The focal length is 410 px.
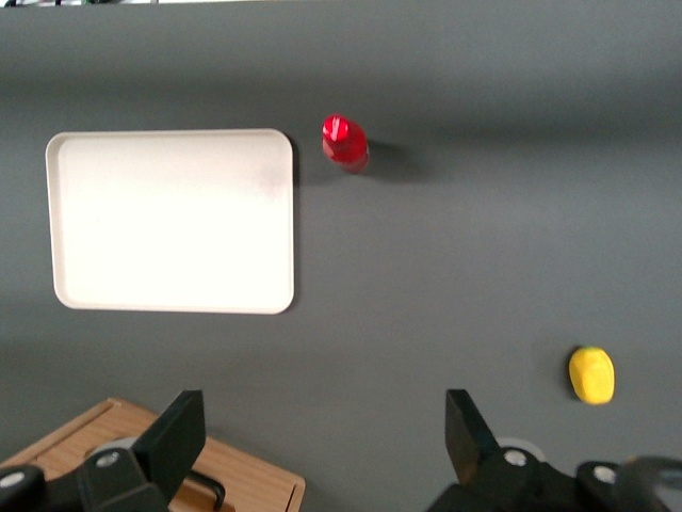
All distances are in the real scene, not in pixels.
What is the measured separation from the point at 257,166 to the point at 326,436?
421 millimetres

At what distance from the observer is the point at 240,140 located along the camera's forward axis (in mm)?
595

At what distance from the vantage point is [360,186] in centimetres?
58.9

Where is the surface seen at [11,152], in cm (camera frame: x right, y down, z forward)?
(-51.3, -16.0, 62.3)

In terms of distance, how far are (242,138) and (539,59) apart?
0.427m

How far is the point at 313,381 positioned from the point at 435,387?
0.598 feet

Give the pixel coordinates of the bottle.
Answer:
(345, 143)

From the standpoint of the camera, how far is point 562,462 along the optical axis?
0.607 m

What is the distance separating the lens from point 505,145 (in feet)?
1.864

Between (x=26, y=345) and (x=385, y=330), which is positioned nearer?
(x=385, y=330)

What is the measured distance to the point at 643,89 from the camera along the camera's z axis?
0.548 metres

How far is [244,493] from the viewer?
561 mm

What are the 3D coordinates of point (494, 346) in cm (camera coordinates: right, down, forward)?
(21.7, 13.1, 59.7)

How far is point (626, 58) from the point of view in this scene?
1.791 ft

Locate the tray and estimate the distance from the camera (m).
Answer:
(171, 221), 0.615 m

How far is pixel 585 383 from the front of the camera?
1.822ft

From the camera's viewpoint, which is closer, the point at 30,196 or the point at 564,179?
the point at 564,179

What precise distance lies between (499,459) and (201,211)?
1.915 ft

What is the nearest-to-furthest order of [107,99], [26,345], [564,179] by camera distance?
[564,179]
[107,99]
[26,345]
